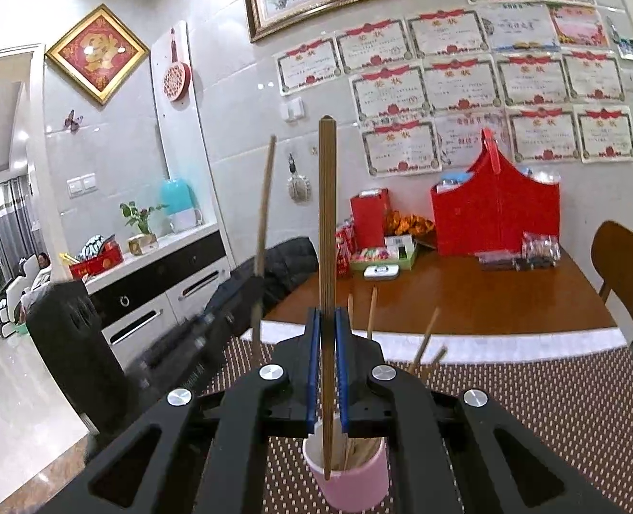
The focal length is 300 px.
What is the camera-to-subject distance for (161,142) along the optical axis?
148.4 cm

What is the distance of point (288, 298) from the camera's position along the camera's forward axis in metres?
0.83

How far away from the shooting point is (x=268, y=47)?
3.389 feet

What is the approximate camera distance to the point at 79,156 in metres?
1.04

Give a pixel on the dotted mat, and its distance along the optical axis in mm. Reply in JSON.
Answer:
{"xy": [542, 424], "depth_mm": 259}

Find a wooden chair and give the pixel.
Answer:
(628, 266)

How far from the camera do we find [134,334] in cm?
105.1

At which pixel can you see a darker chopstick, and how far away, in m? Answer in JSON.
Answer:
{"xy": [326, 214], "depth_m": 0.116}

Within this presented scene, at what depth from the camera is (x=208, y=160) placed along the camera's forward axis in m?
1.41

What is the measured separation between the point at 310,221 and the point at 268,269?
42.2 cm

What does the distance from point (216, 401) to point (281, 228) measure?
1.30 meters

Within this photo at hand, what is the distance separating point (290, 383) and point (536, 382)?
45.3 cm

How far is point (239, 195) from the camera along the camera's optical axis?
1400 millimetres

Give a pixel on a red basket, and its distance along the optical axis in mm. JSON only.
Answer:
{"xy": [493, 219], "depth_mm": 743}

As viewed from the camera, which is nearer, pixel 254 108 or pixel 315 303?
pixel 315 303

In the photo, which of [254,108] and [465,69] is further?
[254,108]

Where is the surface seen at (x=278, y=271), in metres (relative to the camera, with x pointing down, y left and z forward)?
(0.047, 0.120, 0.936)

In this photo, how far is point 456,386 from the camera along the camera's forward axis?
39.0 centimetres

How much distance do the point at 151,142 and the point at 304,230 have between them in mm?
1057

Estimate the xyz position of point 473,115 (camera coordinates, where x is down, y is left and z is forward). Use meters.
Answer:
(-0.474, -0.531, 0.816)

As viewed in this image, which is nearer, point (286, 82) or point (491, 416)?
point (491, 416)
